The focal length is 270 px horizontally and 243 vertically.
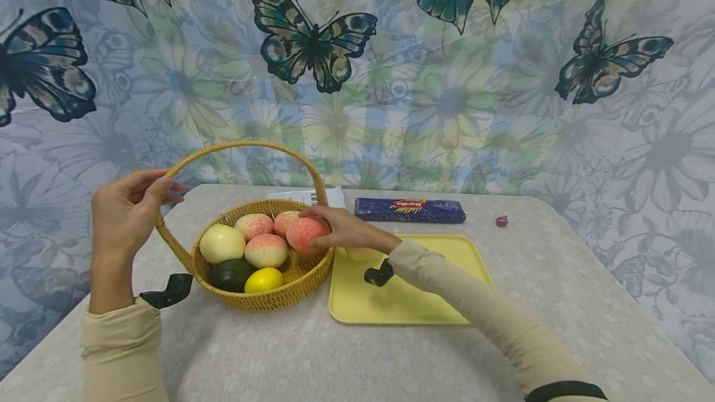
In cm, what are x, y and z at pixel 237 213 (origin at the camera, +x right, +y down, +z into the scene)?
(-26.6, 3.2, 55.6)

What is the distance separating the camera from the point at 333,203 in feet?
2.286

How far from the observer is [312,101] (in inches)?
23.73

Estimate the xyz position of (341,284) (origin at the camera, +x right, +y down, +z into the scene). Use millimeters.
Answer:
(-45, 177, 501)

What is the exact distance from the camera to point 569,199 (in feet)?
2.383

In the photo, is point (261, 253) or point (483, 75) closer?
point (261, 253)

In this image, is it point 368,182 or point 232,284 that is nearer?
point 232,284

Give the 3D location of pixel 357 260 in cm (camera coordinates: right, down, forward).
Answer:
(-1.7, 13.9, 54.4)

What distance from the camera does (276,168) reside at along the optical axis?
73.9cm

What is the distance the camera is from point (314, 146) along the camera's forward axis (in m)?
0.688

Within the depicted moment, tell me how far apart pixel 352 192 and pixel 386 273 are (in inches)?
14.98

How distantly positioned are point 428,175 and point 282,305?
50.2 centimetres

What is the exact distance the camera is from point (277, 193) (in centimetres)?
72.4

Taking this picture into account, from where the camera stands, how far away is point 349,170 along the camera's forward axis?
743mm

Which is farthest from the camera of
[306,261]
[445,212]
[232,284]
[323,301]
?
[445,212]

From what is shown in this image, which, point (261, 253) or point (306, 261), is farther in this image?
point (306, 261)

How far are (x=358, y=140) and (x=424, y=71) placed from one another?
228mm

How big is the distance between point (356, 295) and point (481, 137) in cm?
50.4

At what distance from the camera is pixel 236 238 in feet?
1.602

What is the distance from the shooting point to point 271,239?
0.489m

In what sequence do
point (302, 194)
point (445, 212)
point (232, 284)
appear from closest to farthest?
point (232, 284) → point (445, 212) → point (302, 194)

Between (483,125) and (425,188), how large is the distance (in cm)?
23.4

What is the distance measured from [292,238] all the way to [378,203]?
267mm
